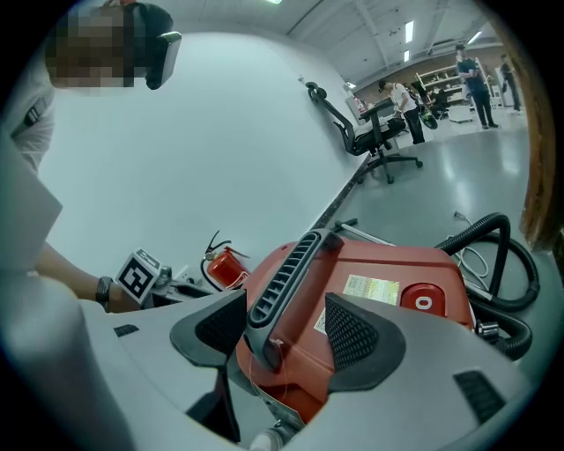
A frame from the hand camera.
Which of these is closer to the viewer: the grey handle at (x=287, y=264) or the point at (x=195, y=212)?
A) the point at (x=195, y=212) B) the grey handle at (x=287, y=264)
B
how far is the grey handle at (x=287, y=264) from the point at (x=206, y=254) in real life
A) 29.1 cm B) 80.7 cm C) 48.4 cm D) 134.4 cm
C
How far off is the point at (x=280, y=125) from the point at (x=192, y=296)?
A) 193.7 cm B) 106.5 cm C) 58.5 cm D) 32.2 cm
B
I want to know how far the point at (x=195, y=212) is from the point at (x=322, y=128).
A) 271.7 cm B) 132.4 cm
B
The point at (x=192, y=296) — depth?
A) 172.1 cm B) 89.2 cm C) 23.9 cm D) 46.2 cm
C
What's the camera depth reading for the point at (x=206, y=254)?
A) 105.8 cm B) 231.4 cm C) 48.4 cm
C
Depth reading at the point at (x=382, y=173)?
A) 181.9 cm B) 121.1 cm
B
